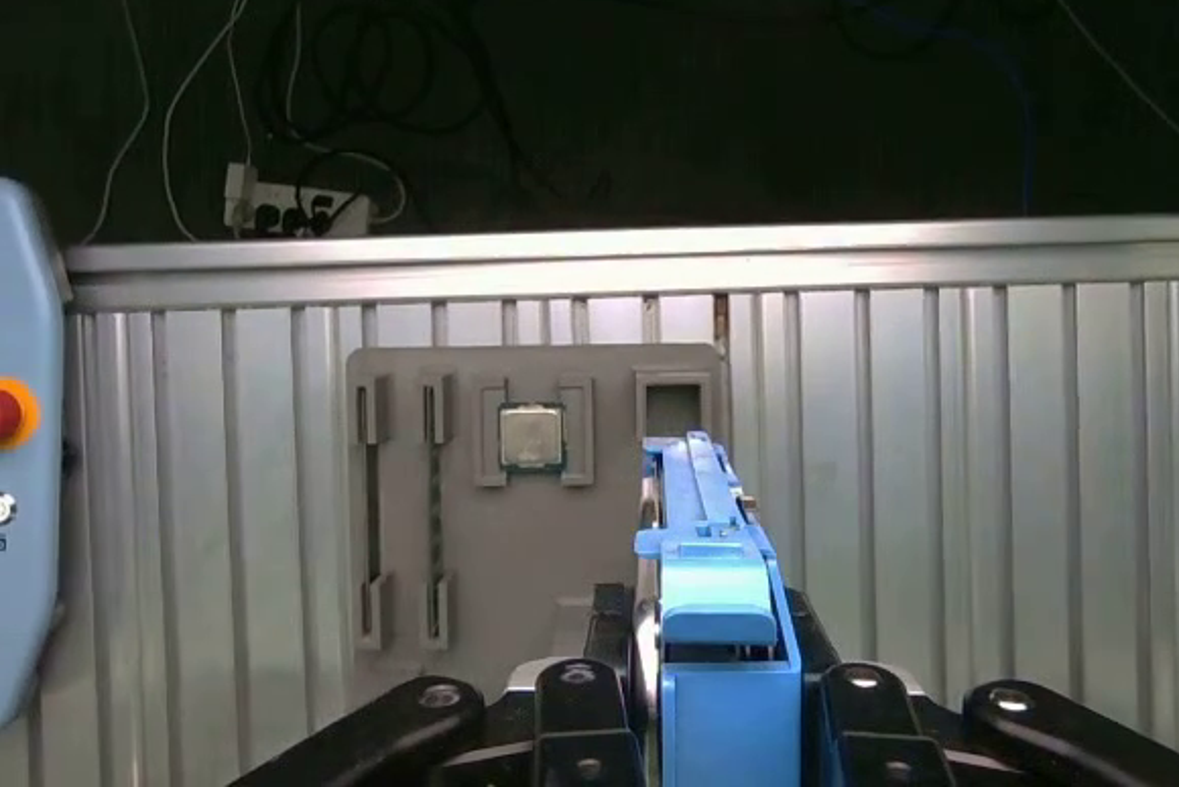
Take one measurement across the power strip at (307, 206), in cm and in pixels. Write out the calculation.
True size ≈ 22.2 cm
Edge pixels: (226, 196), (371, 215)
Size in the image = sqrt((371 - 226)^2 + (215 - 196)^2) = 146 px
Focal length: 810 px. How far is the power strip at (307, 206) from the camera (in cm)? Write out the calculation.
Depth = focal length * true size / size in the image = 810 * 22.2 / 146 = 123.2 cm
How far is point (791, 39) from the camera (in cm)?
128.6
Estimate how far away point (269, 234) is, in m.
1.237
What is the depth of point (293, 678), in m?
0.451
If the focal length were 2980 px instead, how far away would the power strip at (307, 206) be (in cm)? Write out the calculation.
Depth = focal length * true size / size in the image = 2980 * 22.2 / 146 = 453.1 cm
